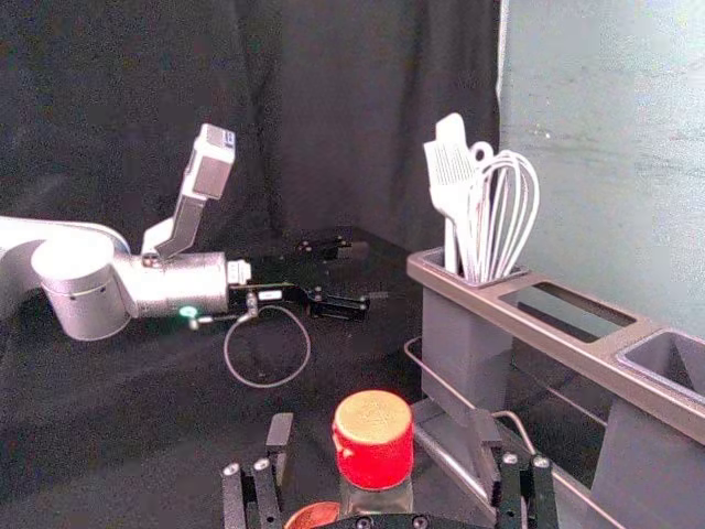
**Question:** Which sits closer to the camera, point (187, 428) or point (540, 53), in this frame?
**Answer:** point (187, 428)

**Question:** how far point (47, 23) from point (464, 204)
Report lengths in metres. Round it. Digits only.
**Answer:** 0.66

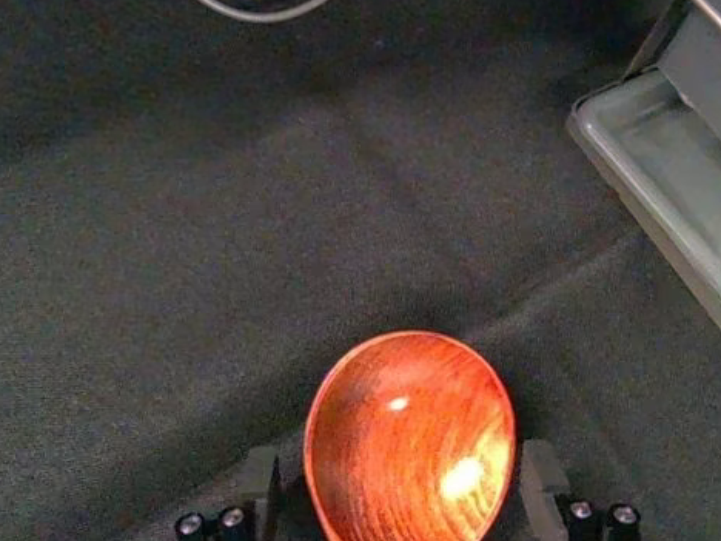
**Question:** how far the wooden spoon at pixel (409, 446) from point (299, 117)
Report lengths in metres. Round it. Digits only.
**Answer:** 0.14

